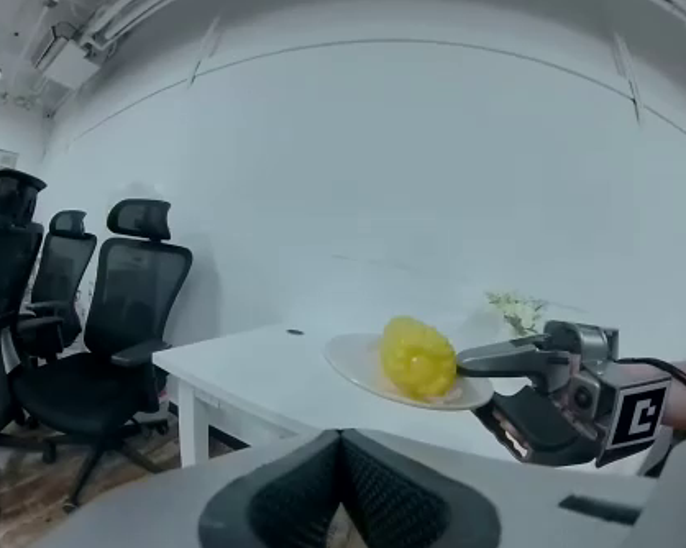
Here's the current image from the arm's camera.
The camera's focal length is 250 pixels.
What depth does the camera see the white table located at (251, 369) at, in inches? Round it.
Somewhere near 20 inches.
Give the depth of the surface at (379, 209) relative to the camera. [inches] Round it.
Around 39 inches.
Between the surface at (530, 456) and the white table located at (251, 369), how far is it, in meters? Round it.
I get 0.53 meters.
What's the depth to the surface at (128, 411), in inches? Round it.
26 inches or so.
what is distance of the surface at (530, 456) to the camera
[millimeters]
About 138 millimeters.
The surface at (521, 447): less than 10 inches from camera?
yes
